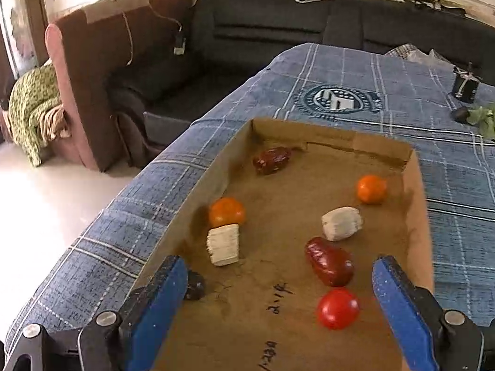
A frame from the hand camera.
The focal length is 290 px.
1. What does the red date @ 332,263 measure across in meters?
0.028
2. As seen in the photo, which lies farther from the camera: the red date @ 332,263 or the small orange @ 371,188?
small orange
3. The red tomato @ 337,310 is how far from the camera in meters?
0.181
